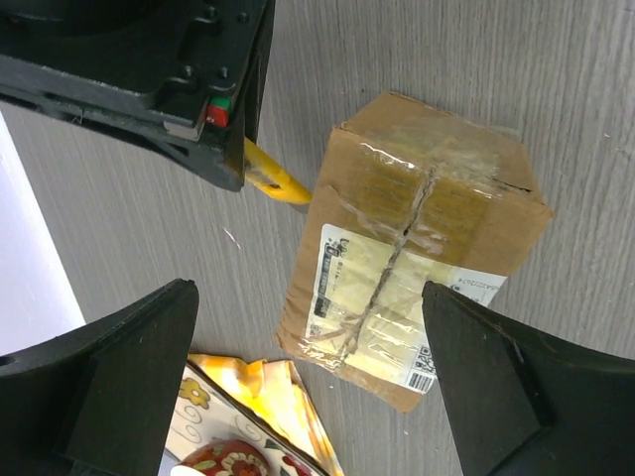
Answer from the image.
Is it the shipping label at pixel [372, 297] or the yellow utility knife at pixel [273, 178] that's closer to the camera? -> It looks like the shipping label is nearer.
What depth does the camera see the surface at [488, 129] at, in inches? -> Roughly 7.8 inches from the viewpoint.
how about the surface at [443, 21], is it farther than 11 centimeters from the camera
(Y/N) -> Y
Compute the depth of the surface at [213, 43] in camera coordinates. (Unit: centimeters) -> The surface at [213, 43] sits about 10.6 centimeters away.
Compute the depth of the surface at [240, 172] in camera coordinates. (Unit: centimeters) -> Its depth is about 16.9 centimeters.
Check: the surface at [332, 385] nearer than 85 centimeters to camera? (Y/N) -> Y
